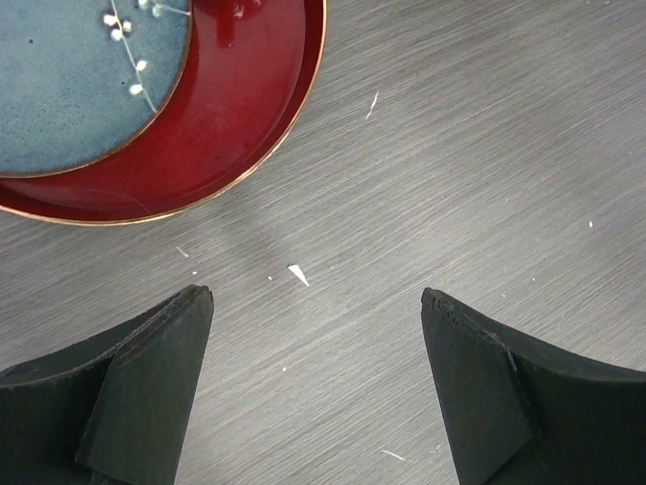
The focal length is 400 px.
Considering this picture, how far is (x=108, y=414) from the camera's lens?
0.076 meters

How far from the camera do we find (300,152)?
30.6 cm

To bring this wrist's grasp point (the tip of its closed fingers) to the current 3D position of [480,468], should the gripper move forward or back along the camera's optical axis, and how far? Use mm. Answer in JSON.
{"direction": "back", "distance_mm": 55}

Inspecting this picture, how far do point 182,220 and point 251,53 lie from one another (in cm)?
13.3

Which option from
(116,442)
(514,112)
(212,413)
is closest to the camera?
(116,442)

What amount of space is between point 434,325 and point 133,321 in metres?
0.091

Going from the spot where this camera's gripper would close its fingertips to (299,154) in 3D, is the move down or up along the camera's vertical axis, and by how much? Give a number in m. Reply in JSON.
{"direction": "up", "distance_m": 0.088}

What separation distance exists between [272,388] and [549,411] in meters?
0.270

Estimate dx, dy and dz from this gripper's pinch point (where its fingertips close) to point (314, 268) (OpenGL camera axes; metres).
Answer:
(-0.004, 0.000, -0.164)

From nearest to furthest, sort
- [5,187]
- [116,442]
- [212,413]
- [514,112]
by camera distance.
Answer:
1. [116,442]
2. [5,187]
3. [212,413]
4. [514,112]

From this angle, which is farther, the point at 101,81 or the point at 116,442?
the point at 101,81

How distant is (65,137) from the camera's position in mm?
247

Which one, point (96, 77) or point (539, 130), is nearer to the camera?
point (96, 77)

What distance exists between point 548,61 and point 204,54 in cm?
29.8

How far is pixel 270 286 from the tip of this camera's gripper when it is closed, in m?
0.161

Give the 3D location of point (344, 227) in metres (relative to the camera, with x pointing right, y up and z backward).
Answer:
(0.017, 0.013, -0.317)

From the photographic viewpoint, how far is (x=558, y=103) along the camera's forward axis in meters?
0.358

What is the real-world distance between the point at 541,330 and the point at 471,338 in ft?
1.050

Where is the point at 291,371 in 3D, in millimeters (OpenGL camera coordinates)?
(-26, -100, -313)

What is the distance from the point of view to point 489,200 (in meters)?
0.346

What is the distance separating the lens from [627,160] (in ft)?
1.245

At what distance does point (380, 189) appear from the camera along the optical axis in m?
0.322

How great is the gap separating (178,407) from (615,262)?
1.390ft

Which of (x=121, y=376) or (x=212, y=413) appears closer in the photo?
(x=121, y=376)

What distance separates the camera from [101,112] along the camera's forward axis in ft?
0.831

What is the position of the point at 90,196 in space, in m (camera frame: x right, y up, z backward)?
(-0.159, 0.033, -0.267)

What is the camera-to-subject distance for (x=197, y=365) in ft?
0.437
